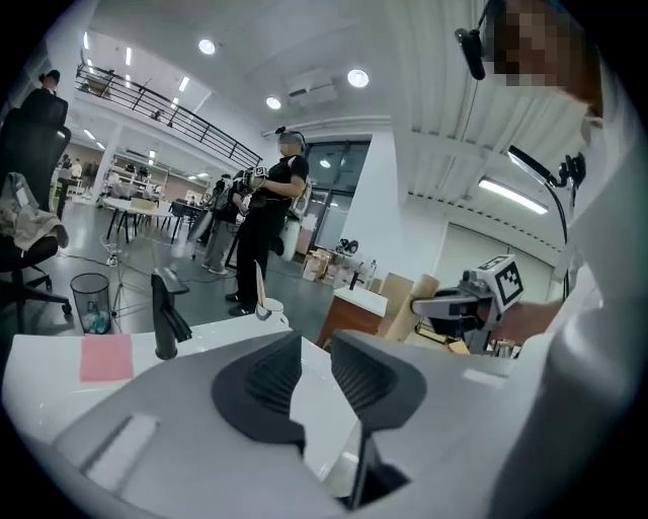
### How far does pixel (x=332, y=120) lie from the point of view of this shot, in cm? No need to be exact. Reply in plain English.
About 398 centimetres.

### Estimate how far from the lens pixel (x=433, y=325) is. Report lengths in cm. No need to be exact. Reply in plain English.
The depth is 23 centimetres.

### Which one is more in the foreground, pixel (x=294, y=282) or pixel (x=374, y=157)? Reply in plain English.
That would be pixel (x=294, y=282).

### Which object, pixel (x=345, y=122) or pixel (x=332, y=327), has more distance to the camera? Reply in plain English.
I'd go with pixel (x=345, y=122).

